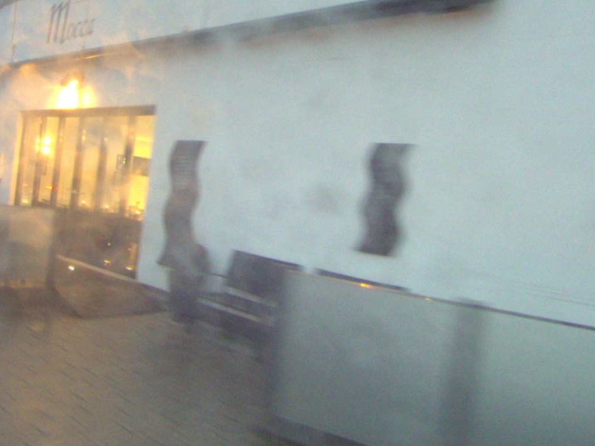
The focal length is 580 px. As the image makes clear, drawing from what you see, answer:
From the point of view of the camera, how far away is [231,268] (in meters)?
6.59

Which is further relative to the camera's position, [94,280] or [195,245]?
[94,280]

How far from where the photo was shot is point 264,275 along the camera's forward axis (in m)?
6.23

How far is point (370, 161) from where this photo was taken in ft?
18.2

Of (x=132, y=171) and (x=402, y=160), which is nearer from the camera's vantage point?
(x=402, y=160)

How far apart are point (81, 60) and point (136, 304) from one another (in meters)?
4.05

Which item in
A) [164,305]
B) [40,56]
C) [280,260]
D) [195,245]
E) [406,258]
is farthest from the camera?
[40,56]

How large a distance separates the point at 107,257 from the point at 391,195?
505 cm

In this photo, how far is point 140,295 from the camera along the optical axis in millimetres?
7466

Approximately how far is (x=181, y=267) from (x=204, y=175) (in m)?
1.19

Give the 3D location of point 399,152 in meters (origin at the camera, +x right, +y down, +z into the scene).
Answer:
(0.94, -0.62, 5.35)

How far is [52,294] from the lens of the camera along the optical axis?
21.5ft

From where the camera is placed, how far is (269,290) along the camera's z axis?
6.15 meters

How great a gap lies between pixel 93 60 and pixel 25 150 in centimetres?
278

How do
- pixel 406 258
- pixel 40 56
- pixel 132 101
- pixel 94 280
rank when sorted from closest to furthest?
pixel 406 258 → pixel 94 280 → pixel 132 101 → pixel 40 56

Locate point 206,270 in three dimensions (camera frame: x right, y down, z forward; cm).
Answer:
(-105, 53, 661)

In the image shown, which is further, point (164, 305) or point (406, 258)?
point (164, 305)

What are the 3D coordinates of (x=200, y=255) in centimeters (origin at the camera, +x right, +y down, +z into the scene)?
(-111, 36, 657)

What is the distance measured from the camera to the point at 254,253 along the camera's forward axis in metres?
6.40

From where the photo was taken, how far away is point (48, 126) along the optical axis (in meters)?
10.1

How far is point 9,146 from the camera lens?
35.3ft

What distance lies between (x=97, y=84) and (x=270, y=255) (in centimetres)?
448

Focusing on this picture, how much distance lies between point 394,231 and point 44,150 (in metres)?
7.43
